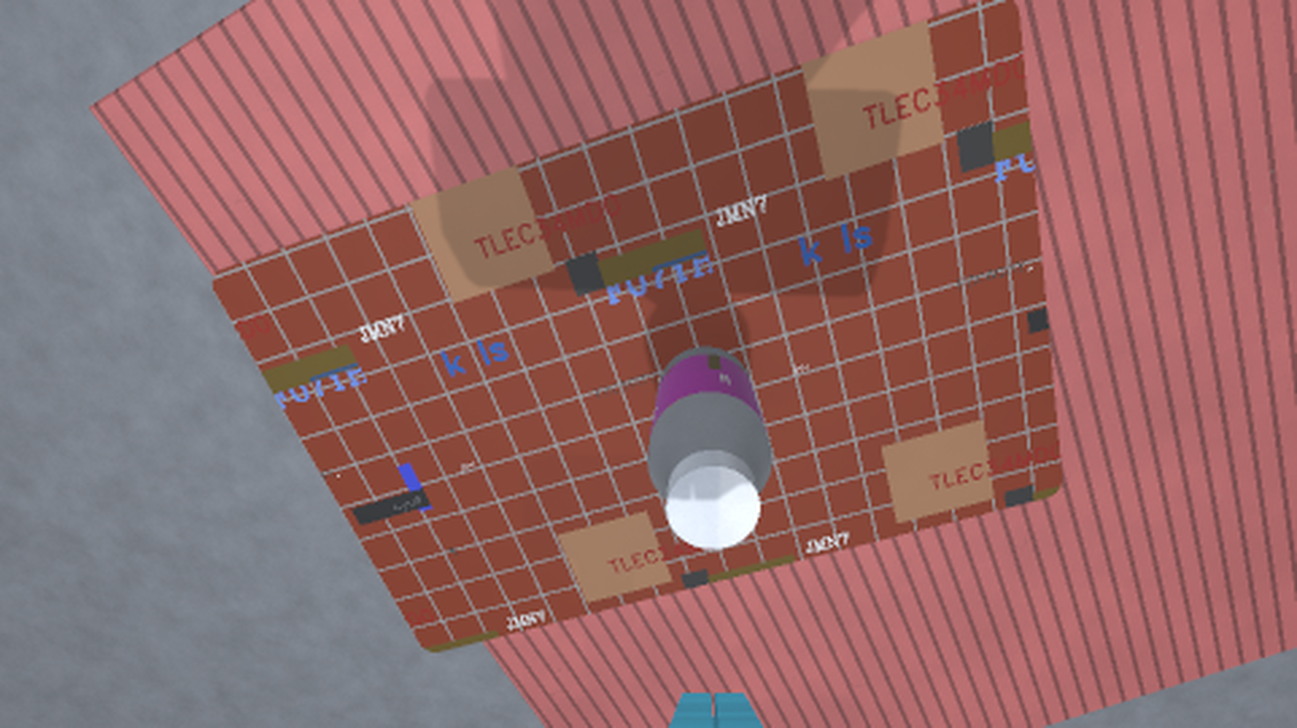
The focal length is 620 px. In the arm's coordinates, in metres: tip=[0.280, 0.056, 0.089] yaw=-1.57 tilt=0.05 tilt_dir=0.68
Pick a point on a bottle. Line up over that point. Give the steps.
Bottle: at (707, 448)
Spot straight below the gripper: (705, 545)
Offset right in the picture ≈ 0.001 m
Offset up in the picture ≈ 0.028 m
Picture right, in the arm's axes = (cos(yaw), sin(yaw)) = (cos(-1.57), sin(-1.57)) = (0.001, -1.000)
Picture up, in the arm's axes = (-sin(yaw), cos(yaw)) = (1.000, 0.001)
Move = offset right · picture right + offset up · picture up = 0.001 · (0.001, -1.000) + 0.028 · (1.000, 0.001) = (0.028, -0.001) m
Target = tip + move = (0.280, 0.056) + (0.028, -0.001) = (0.308, 0.055) m
Distance to move = √(0.028² + (-0.001)²) = 0.028 m
Lined up before the move (within 0.02 m)? 0.028 ≥ 0.02, so no
